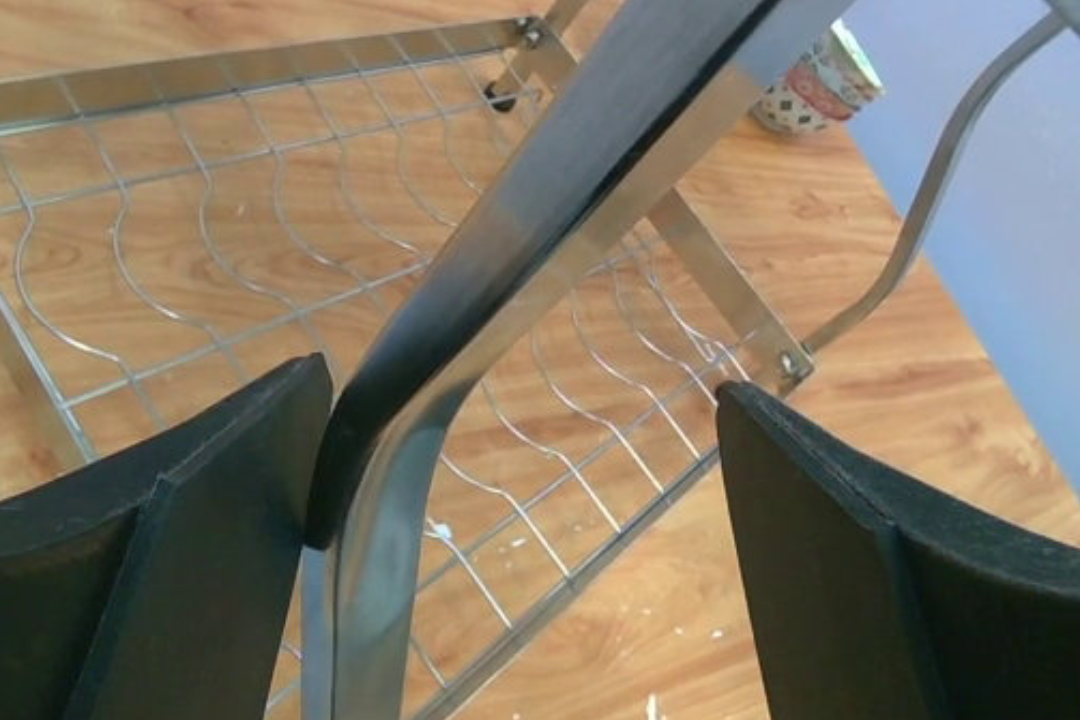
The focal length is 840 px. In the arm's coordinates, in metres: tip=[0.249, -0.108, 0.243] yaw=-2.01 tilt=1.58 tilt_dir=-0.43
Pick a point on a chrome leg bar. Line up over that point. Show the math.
Chrome leg bar: at (602, 177)
Where the gripper would land: (207, 688)
Gap right in the image ≈ -0.027 m, ignoring height (the point only appears right of the landing spot because of the viewpoint)
Gap up in the image ≈ -0.020 m, ignoring height (the point only appears above the landing spot because of the viewpoint)
Image right, in the arm's axes = (cos(yaw), sin(yaw)) = (cos(-2.01), sin(-2.01)) = (-0.425, -0.905)
Image up, in the arm's axes = (-sin(yaw), cos(yaw)) = (0.905, -0.425)
Move = gap right * image right + gap up * image up = -0.027 * (-0.425, -0.905) + (-0.020) * (0.905, -0.425) = (-0.007, 0.033) m
New position = tip + move = (0.249, -0.108) + (-0.007, 0.033) = (0.242, -0.075) m
Length of the move = sqrt((-0.007)^2 + 0.033^2) = 0.034 m
Already lined up (within 0.02 m)? 0.034 >= 0.02, so no
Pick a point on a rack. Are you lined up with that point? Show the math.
Rack: at (439, 209)
Where the gripper would land: (207, 688)
Gap right in the image ≈ 0.064 m
Gap up in the image ≈ 0.280 m
Image right, in the arm's axes = (cos(yaw), sin(yaw)) = (cos(-2.01), sin(-2.01)) = (-0.425, -0.905)
Image up, in the arm's axes = (-sin(yaw), cos(yaw)) = (0.905, -0.425)
Move = gap right * image right + gap up * image up = 0.064 * (-0.425, -0.905) + 0.280 * (0.905, -0.425) = (0.226, -0.177) m
New position = tip + move = (0.249, -0.108) + (0.226, -0.177) = (0.475, -0.285) m
Length of the move = sqrt(0.226^2 + (-0.177)^2) = 0.287 m
Lined up (within 0.02 m)? 0.287 >= 0.02, so no
